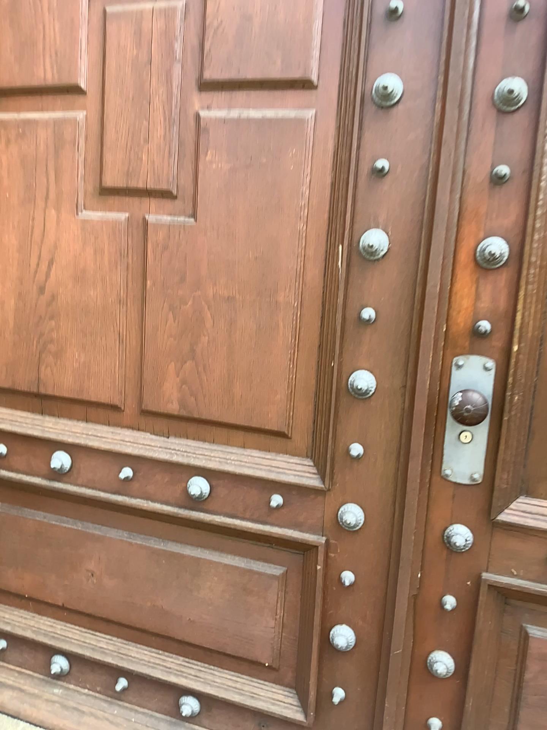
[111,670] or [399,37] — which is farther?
[111,670]

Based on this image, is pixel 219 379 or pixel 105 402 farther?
pixel 105 402

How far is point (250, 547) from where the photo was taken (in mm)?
1505

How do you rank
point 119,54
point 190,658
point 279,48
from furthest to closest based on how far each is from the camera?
point 190,658 > point 119,54 > point 279,48

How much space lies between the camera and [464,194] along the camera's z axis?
1.25 m

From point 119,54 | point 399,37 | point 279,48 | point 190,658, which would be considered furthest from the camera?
point 190,658

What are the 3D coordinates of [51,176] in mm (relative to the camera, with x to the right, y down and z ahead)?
(-567, -461, 1556)

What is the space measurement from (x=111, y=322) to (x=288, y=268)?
0.49 metres

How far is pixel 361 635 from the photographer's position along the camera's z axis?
55.6 inches

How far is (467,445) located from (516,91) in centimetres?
72

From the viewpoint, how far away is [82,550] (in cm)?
166

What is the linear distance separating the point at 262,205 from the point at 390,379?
49 cm

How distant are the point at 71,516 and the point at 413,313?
42.3 inches

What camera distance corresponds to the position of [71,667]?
1.70 meters

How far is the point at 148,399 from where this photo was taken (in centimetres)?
154

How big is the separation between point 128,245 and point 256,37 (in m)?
0.56

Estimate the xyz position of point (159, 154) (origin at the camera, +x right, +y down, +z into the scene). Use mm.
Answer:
(-268, -482, 1444)

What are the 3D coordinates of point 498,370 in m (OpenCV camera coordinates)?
(0.47, 0.03, 1.26)

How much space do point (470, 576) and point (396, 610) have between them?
0.61ft

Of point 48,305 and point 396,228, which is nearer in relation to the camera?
point 396,228

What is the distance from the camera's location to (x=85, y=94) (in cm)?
151

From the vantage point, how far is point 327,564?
4.67 feet

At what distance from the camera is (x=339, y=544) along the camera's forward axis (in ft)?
4.62
